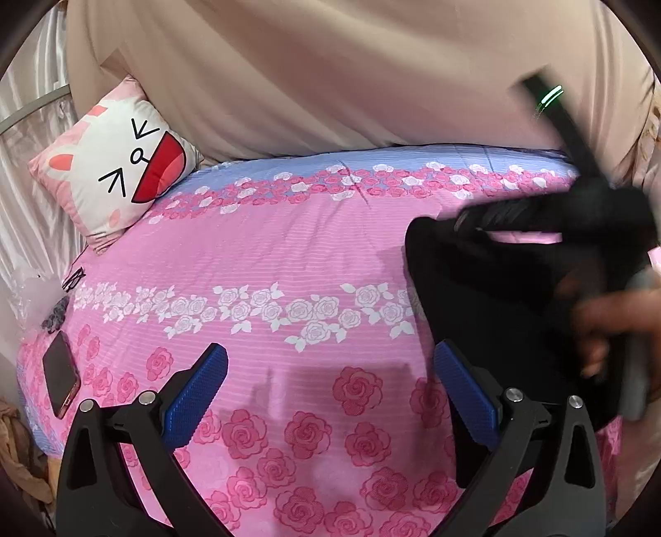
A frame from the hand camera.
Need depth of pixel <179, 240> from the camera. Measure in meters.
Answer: 0.369
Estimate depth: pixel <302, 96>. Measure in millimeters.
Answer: 405
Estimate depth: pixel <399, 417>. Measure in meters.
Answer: 0.158
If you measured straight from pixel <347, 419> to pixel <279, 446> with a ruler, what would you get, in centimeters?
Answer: 5.6
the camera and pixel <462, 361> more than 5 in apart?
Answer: No.
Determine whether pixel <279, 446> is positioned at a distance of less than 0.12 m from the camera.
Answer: No.
